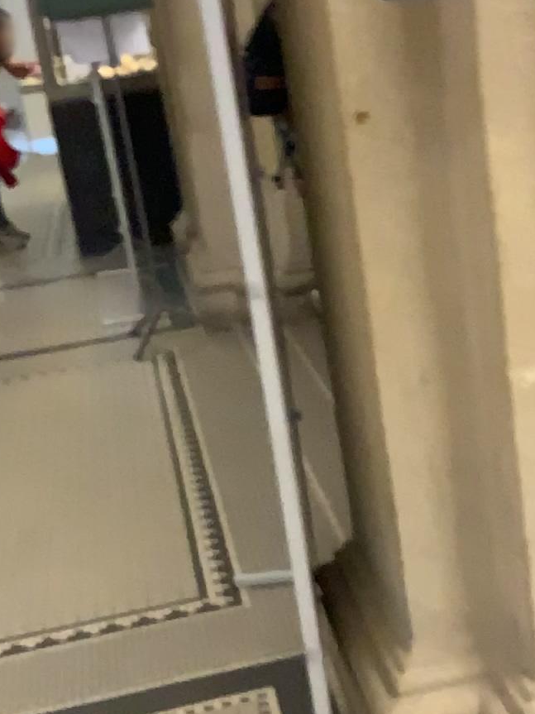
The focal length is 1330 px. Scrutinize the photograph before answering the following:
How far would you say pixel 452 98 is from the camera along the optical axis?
2069 millimetres

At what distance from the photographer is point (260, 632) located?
3.21 meters

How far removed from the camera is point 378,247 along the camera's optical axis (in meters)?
2.18

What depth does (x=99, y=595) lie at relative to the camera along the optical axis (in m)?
3.57

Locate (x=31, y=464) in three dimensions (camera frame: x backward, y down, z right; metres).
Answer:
(-4.72, 0.38, -0.82)

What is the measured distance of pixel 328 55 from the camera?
2147 millimetres

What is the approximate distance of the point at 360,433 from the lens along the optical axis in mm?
2374

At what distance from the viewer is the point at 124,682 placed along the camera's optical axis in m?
3.06

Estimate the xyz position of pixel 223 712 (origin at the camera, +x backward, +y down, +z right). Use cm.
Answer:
(-284, 76, -10)

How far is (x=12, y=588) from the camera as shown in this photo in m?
3.70

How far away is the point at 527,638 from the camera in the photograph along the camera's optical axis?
2.26 meters
